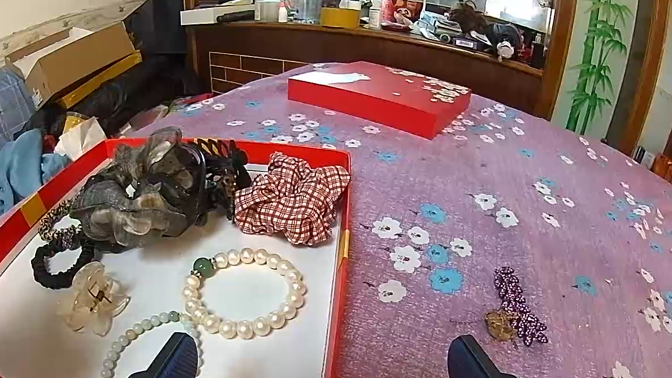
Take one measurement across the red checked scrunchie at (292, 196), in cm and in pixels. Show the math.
Real size ~ 6.5 cm
Opposite edges: (245, 188), (336, 209)
Apparent size = sqrt((336 - 245)**2 + (209 - 188)**2) = 93 px
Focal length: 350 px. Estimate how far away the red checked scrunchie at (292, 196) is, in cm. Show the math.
Distance = focal length * real size / apparent size = 350 * 6.5 / 93 = 24.5 cm
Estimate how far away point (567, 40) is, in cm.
55.6
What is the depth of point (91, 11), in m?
1.040
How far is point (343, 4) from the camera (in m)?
0.826
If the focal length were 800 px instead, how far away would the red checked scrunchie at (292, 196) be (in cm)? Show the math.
Distance = focal length * real size / apparent size = 800 * 6.5 / 93 = 55.9 cm
